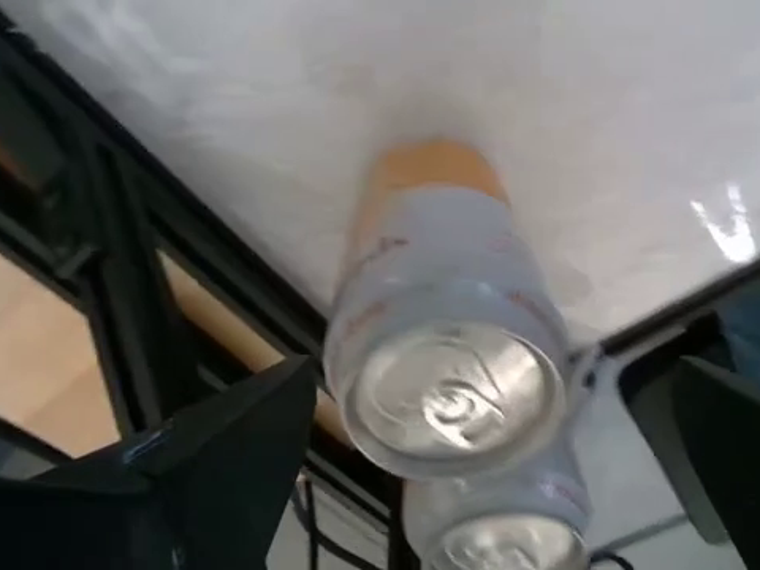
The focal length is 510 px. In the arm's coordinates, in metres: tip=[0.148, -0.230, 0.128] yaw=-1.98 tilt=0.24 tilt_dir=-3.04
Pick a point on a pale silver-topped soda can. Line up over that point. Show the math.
Pale silver-topped soda can: at (450, 357)
Where the gripper would land: (467, 345)
Offset right in the picture ≈ -0.004 m
Offset up in the picture ≈ -0.004 m
Picture right, in the arm's axes = (cos(yaw), sin(yaw)) = (cos(-1.98), sin(-1.98)) = (-0.398, -0.917)
Picture up, in the arm's axes = (-sin(yaw), cos(yaw)) = (0.917, -0.398)
Move = offset right × picture right + offset up × picture up = -0.004 × (-0.398, -0.917) + (-0.004) × (0.917, -0.398) = (-0.002, 0.005) m
Target = tip + move = (0.148, -0.230) + (-0.002, 0.005) = (0.146, -0.225) m
Length of the move = √((-0.002)² + 0.005²) = 0.005 m
Lined up before the move (within 0.02 m)? 0.005 < 0.02, so yes
